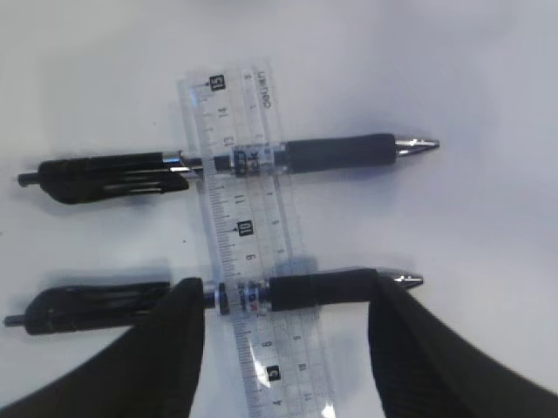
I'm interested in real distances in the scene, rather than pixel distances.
How long would a straight line from pixel (357,213) to pixel (419,374) be?
approximately 79 mm
Is pixel (248,292) further away from the camera than pixel (419,374)? (yes/no)
yes
Find the depth of pixel (517,342).
approximately 158 mm
I need to know if pixel (357,213) is closer than 90 mm to the camera. (yes/no)
no
Distance of pixel (153,18) relative to pixel (248,292)?
approximately 103 mm
